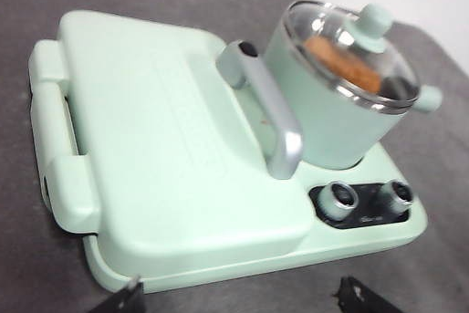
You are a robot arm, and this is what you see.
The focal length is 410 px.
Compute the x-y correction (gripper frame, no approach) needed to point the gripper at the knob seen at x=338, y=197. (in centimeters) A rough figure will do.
To line the gripper up with the knob seen at x=338, y=197 in its own frame, it should move 8 centimeters to the right and 6 centimeters down.

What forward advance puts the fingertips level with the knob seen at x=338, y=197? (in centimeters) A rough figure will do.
That'd be 24 centimeters.

